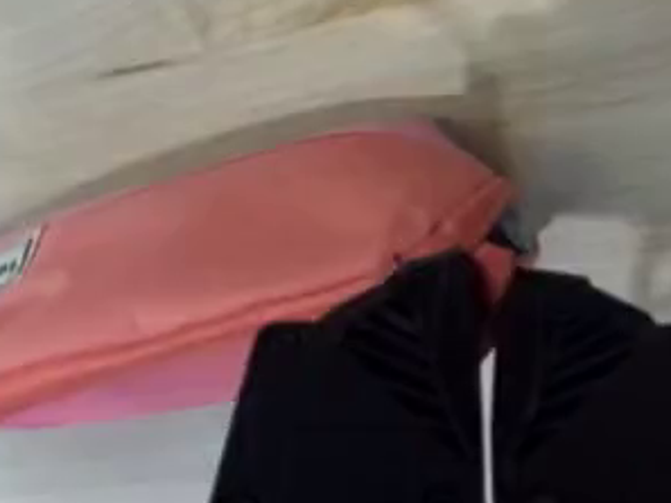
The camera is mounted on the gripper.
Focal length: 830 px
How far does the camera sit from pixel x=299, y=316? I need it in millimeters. 230 millimeters
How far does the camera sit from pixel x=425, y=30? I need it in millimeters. 267 millimeters
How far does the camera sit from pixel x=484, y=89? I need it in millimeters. 270 millimeters
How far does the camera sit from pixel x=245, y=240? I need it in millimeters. 247 millimeters
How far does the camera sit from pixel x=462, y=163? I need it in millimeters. 245 millimeters
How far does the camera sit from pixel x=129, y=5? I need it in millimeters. 293 millimeters
